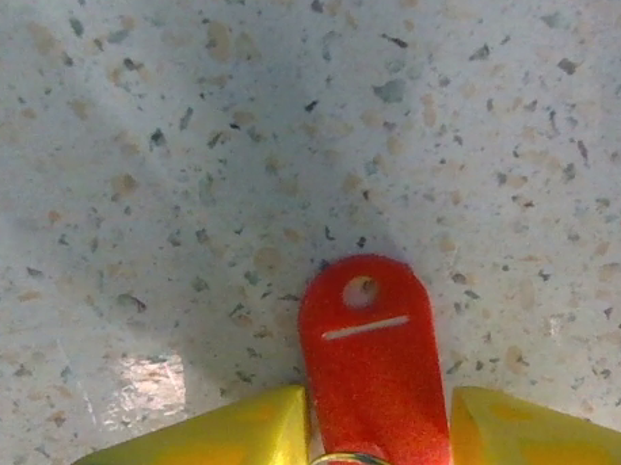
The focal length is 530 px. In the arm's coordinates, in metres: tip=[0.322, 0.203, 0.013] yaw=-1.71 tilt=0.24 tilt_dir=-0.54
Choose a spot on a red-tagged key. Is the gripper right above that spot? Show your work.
Red-tagged key: at (365, 324)
Spot straight below the gripper: (380, 412)
Gap right in the image ≈ -0.003 m
Gap up in the image ≈ 0.019 m
Image right, in the arm's axes = (cos(yaw), sin(yaw)) = (cos(-1.71), sin(-1.71)) = (-0.139, -0.990)
Image up, in the arm's axes = (-sin(yaw), cos(yaw)) = (0.990, -0.139)
Move = gap right * image right + gap up * image up = -0.003 * (-0.139, -0.990) + 0.019 * (0.990, -0.139) = (0.019, 0.000) m
New position = tip + move = (0.322, 0.203) + (0.019, 0.000) = (0.341, 0.203) m
Length of the move = sqrt(0.019^2 + 0.000^2) = 0.019 m
Lined up (within 0.02 m)? 0.019 < 0.02, so yes
